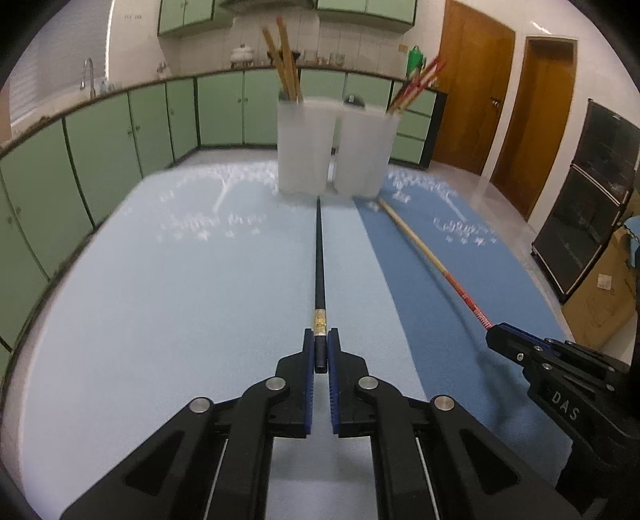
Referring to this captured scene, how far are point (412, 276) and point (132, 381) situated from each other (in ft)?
0.820

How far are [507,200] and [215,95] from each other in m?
2.956

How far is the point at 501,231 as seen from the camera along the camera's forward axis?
1.387 metres

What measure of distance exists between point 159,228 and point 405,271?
0.275 m

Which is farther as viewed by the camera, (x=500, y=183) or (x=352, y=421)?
(x=500, y=183)

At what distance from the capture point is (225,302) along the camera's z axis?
0.180m

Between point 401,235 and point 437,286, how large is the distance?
0.078 m

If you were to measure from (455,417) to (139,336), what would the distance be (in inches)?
7.93

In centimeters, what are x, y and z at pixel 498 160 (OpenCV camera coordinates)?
(201.9, -126.2, 202.1)

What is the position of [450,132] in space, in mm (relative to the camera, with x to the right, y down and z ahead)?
(1398, -1492, 2044)

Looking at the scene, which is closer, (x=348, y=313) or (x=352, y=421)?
(x=352, y=421)

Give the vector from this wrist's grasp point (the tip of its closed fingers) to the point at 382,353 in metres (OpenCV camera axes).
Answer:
(0.044, 0.023, 0.032)

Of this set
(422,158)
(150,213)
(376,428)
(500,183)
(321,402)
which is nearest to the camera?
(376,428)

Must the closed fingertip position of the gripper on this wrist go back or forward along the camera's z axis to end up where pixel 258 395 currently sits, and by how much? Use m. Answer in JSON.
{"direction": "back", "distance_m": 0.061}

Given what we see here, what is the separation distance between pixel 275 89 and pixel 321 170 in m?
1.858

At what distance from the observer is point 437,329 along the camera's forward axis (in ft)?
0.588

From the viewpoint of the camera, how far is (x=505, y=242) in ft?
4.224

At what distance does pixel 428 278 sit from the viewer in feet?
0.724

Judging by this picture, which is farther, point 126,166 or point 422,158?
point 422,158

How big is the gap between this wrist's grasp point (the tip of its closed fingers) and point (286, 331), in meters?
0.046

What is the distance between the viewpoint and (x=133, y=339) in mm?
143

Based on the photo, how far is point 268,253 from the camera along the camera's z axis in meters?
0.224

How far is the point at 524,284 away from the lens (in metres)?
0.230

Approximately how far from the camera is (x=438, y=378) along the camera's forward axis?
14.9 centimetres

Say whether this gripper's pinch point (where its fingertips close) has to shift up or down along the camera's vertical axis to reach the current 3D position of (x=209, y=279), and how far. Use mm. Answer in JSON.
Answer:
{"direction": "up", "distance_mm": 28}

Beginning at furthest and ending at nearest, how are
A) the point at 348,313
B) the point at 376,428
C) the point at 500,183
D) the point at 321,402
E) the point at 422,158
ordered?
the point at 500,183, the point at 422,158, the point at 348,313, the point at 321,402, the point at 376,428

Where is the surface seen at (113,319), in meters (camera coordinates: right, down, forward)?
(-0.176, 0.040, 0.151)
